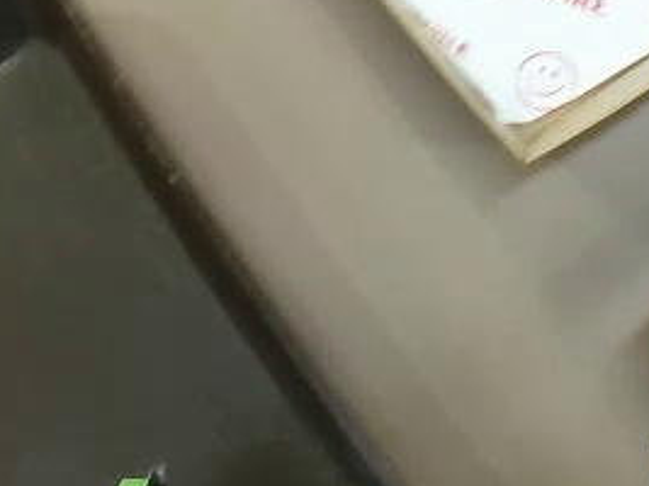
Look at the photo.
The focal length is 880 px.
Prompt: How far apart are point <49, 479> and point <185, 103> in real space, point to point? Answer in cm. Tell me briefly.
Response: Going straight from point <49, 479> to point <185, 103> covers 12.6 cm.

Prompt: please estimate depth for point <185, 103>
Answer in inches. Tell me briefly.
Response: Point <185, 103> sits 10.6 in from the camera.

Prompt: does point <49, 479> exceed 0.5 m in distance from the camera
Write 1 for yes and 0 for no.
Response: 0

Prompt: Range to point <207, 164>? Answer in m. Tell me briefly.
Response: The camera is separated from point <207, 164> by 0.267 m.

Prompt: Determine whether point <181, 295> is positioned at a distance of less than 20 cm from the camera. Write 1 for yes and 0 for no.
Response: 0

